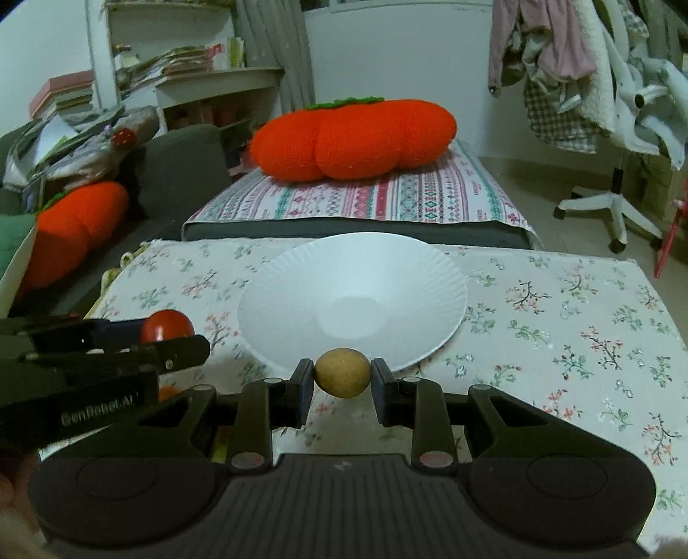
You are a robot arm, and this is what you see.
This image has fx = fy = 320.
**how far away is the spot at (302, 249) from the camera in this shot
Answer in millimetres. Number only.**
366

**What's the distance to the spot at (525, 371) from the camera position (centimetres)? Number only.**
23.8

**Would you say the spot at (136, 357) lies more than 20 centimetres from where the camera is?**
no

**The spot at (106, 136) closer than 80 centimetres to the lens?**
yes

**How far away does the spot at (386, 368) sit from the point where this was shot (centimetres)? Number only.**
12.2

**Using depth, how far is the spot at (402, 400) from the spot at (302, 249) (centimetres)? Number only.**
29.0

